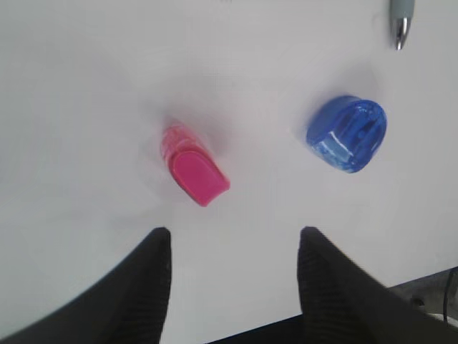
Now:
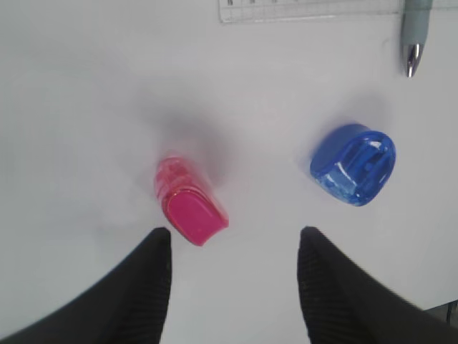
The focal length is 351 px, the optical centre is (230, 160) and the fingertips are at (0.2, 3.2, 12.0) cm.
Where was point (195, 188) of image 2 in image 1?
[199, 149]
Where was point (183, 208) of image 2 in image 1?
[188, 168]
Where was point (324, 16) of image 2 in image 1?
out of view
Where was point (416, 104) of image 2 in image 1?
[406, 76]
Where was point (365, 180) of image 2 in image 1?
[358, 148]
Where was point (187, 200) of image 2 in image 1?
[192, 159]
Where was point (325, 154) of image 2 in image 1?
[319, 123]
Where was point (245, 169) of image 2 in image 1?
[245, 138]
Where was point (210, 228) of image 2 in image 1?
[214, 189]
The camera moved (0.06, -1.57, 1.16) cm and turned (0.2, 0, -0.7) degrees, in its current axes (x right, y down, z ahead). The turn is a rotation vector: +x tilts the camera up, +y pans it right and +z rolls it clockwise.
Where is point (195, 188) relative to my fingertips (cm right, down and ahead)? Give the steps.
In image 1: (199, 149)
Lens distortion: small
With the camera's turn undone = (199, 149) rotated by (-0.2, 0, 0.7) degrees = (199, 150)
Disparity in y = 150 - 188 = -38 px
Pixels from centre = 150 - 160 = -10 px
Depth = (focal length * move down - pixels from centre * move ahead) / disparity = (351 * (-1.57) - (-10) * 1.16) / (-38) = (-551.07 - (-11.6)) / (-38) = -539.47 / (-38) = 14.2 cm
Right of the camera = (x - centre x) * depth / focal length = (195 - 230) * 14.2 / 351 = -1.4 cm
Down from the camera = (y - centre y) * depth / focal length = (188 - 160) * 14.2 / 351 = 1.1 cm
From the fingertips = (right, down, depth) - fingertips = (-1.4, 1.1, 14.2) - (0.2, 3.2, 12.0) = (-1.6, -2.1, 2.2) cm
Would closing now pinch that exact spot? no
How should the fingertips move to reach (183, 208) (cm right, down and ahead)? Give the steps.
In image 1: (188, 168)
Lens distortion: small
With the camera's turn undone = (188, 168) rotated by (-0.2, 0, 0.7) degrees = (188, 169)
Disparity in y = 169 - 208 = -39 px
Pixels from centre = 169 - 160 = 9 px
Depth = (focal length * move down - pixels from centre * move ahead) / disparity = (351 * (-1.57) - 9 * 1.16) / (-39) = (-551.07 - 10.44) / (-39) = -561.51 / (-39) = 14.4 cm
Right of the camera = (x - centre x) * depth / focal length = (183 - 230) * 14.4 / 351 = -1.9 cm
Down from the camera = (y - centre y) * depth / focal length = (208 - 160) * 14.4 / 351 = 2.0 cm
From the fingertips = (right, down, depth) - fingertips = (-1.9, 2.0, 14.4) - (0.2, 3.2, 12.0) = (-2.1, -1.2, 2.4) cm
Would closing now pinch that exact spot? no
